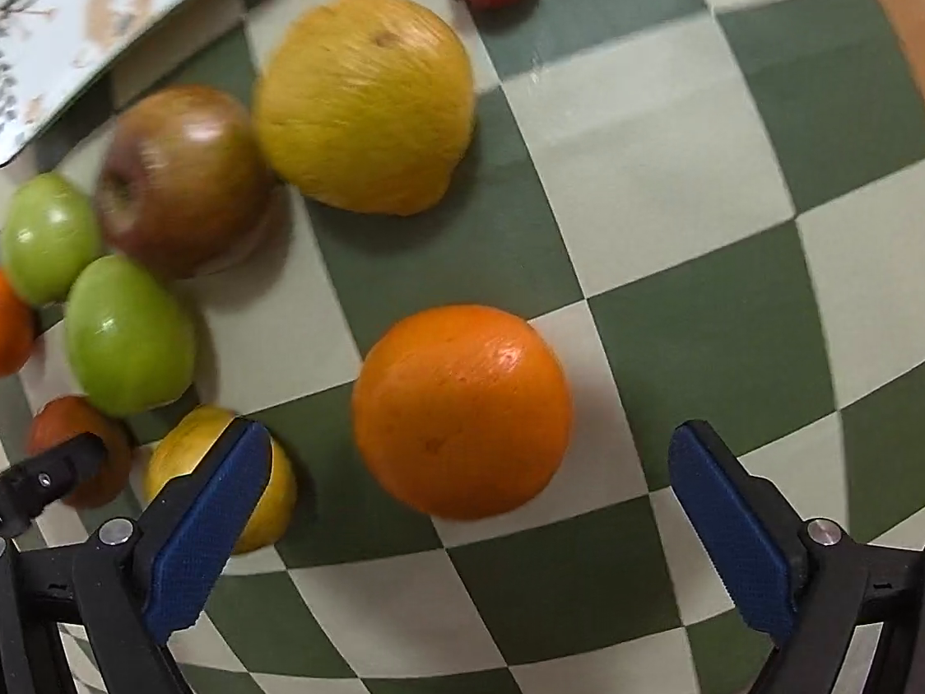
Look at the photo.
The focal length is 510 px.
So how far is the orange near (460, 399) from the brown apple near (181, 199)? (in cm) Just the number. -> 9.6
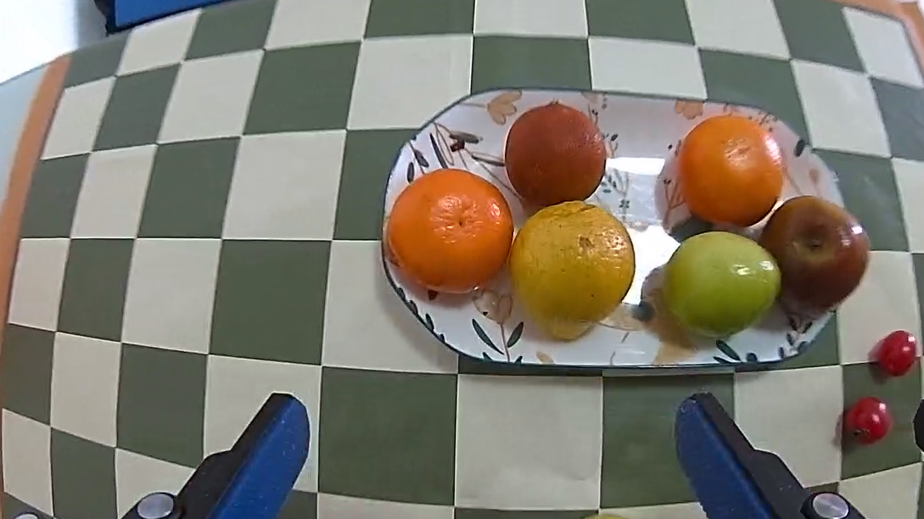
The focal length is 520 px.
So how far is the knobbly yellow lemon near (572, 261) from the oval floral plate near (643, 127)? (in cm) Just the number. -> 12.1
